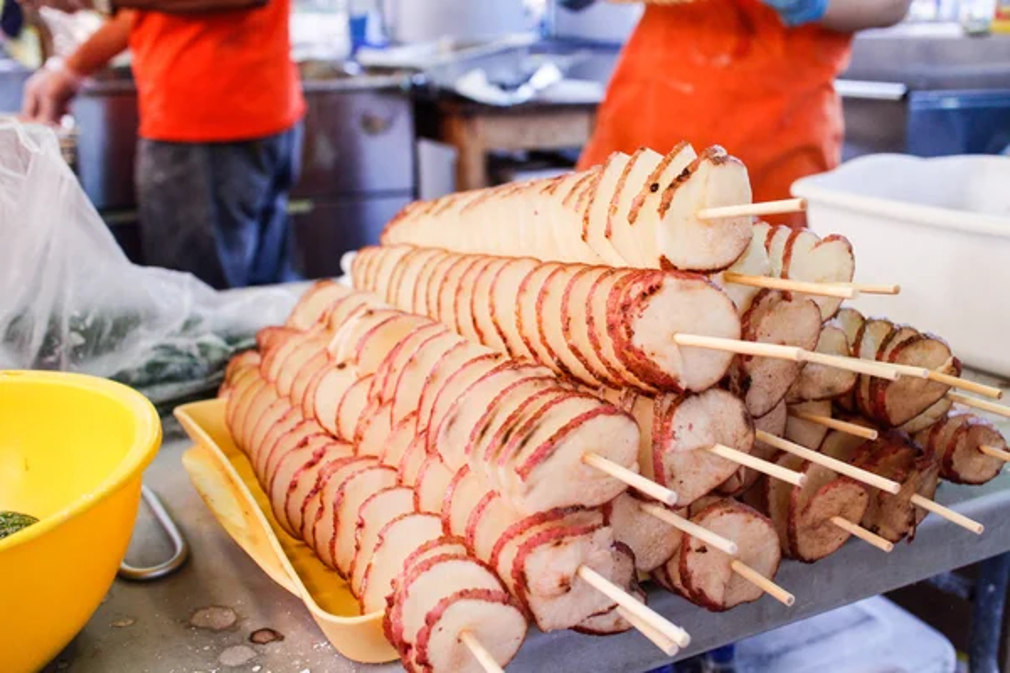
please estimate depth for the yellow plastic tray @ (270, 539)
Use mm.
1093
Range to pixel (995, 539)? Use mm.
1168
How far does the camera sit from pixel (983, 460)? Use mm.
1121
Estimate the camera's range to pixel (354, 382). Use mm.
1172
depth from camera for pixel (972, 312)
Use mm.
1307
